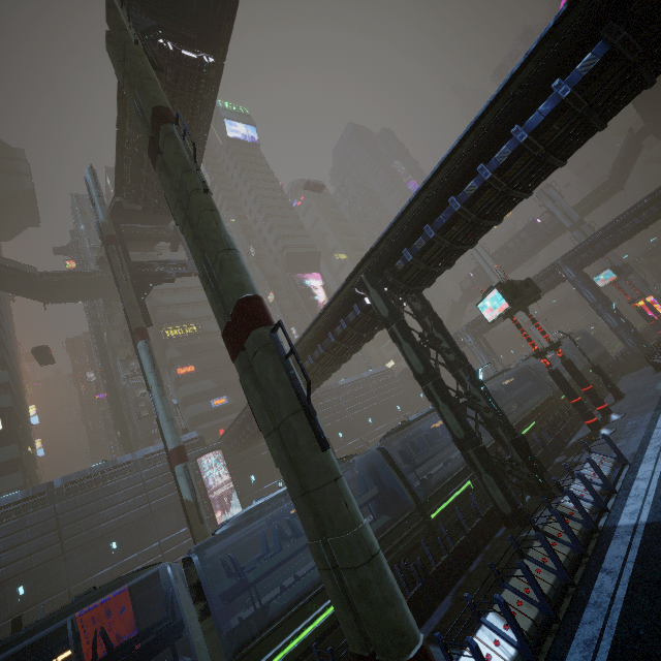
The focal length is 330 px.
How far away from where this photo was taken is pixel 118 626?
79.3ft

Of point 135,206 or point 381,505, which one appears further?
point 135,206

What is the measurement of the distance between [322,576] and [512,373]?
22.6 metres

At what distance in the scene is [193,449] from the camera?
33062 mm

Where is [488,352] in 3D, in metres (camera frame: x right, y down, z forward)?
(20.79, 2.93, 43.62)

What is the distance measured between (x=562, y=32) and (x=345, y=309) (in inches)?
478

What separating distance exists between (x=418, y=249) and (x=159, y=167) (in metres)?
10.8

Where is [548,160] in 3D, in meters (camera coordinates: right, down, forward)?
(6.98, -5.43, 10.56)

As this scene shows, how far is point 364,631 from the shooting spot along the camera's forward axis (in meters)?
7.57

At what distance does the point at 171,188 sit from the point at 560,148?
43.5 feet

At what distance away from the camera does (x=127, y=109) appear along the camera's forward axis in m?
21.2

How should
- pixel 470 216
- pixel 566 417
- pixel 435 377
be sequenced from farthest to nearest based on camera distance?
pixel 566 417
pixel 435 377
pixel 470 216

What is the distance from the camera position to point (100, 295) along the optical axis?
45.5m

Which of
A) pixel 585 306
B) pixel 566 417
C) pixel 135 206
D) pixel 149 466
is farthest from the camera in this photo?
pixel 585 306

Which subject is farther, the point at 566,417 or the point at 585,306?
the point at 585,306

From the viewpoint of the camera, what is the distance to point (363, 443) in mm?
42875

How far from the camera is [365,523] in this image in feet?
25.1

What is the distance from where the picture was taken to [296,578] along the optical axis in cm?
1164

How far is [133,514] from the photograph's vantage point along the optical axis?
2780 centimetres

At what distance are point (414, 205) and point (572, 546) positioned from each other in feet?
39.3

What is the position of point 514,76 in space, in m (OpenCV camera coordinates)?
(5.36, -7.38, 9.62)

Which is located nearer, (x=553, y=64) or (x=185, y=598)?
(x=553, y=64)

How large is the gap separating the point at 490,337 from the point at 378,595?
76709 mm
